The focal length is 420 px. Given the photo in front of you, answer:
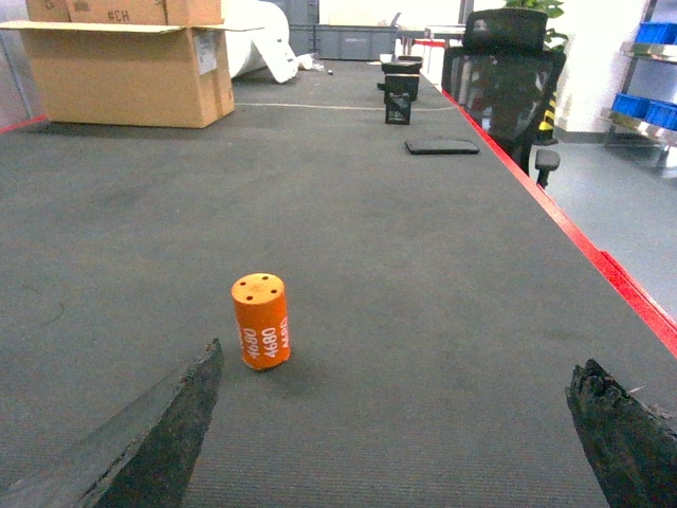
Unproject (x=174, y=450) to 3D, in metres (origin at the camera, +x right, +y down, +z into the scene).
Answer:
(-0.032, 0.035, 0.079)

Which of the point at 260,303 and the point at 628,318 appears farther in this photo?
the point at 628,318

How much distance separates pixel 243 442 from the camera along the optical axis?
1.084 ft

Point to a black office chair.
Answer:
[508,75]

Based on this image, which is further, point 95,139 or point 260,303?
point 95,139

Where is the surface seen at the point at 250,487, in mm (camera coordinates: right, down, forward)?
(-69, 160, 302)

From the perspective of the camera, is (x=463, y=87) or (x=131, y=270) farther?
(x=463, y=87)

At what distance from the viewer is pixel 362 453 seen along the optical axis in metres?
0.324

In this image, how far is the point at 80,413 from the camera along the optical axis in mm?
349

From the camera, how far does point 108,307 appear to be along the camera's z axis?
47.0cm

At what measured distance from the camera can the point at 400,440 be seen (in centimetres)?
33.3

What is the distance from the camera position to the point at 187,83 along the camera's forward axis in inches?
43.09

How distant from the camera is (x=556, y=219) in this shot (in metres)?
0.702

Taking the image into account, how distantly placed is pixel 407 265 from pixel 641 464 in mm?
489

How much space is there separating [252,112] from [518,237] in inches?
39.97

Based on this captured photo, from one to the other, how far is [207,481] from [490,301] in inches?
13.70

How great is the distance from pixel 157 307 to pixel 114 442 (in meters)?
0.439

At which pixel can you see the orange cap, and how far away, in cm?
(261,321), 36.0 cm

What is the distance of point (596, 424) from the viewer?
90 millimetres
